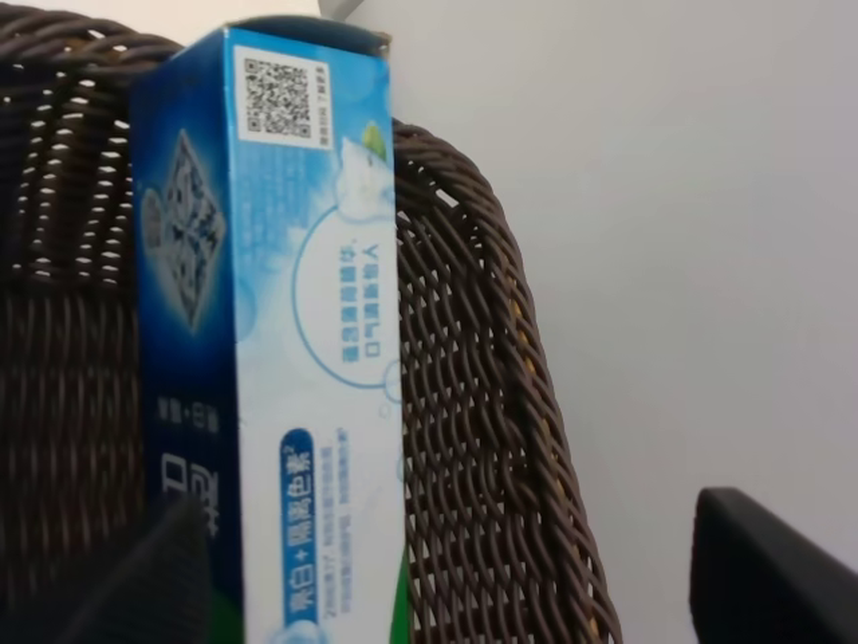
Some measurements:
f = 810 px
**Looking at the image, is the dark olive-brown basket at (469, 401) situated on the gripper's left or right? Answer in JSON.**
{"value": "right"}

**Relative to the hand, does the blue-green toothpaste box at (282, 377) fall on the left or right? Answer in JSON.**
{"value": "left"}

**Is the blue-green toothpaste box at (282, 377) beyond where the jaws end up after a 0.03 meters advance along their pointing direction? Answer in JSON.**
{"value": true}

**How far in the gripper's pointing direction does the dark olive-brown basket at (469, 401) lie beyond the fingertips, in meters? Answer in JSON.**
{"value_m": 0.139}

